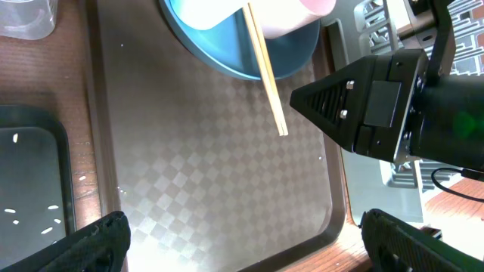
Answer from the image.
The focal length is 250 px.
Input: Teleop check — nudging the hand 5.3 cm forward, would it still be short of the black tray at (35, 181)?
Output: Yes
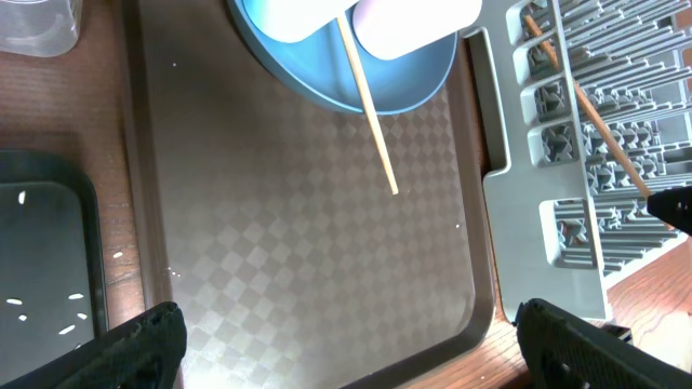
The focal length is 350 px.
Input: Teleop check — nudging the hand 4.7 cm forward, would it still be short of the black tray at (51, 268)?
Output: Yes
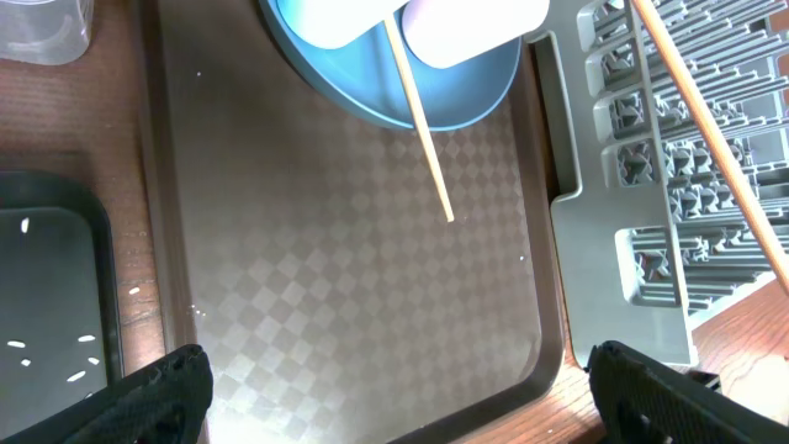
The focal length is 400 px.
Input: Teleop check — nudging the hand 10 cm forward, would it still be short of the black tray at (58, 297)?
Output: No
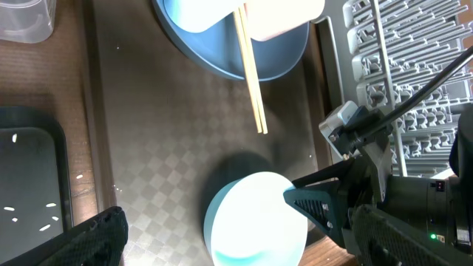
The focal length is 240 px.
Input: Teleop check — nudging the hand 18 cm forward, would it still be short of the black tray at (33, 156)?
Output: No
